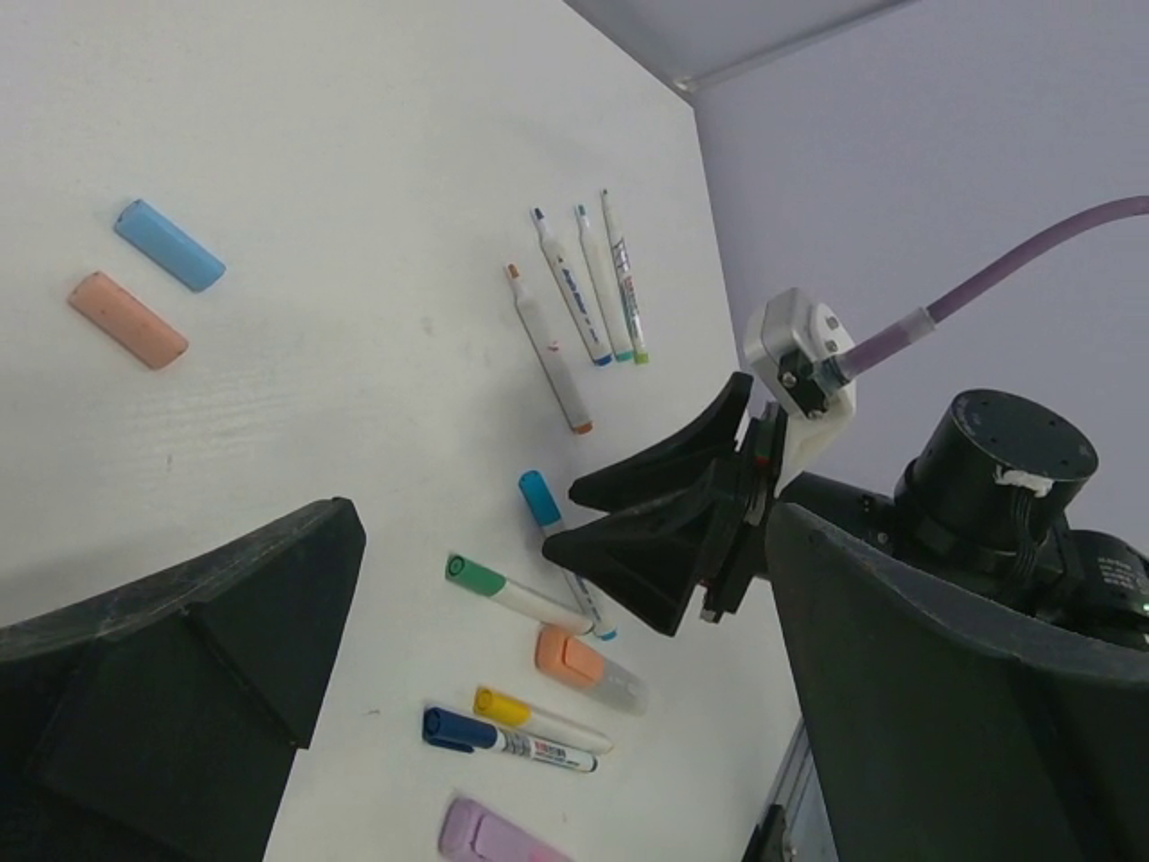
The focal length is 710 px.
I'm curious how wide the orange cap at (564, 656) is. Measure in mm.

22 millimetres.

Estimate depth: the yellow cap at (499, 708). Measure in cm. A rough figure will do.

33 centimetres.

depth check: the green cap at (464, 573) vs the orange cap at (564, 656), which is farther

The orange cap.

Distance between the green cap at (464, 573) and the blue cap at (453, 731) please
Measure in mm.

67 millimetres.

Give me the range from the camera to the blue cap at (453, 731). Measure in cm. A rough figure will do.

30 centimetres.

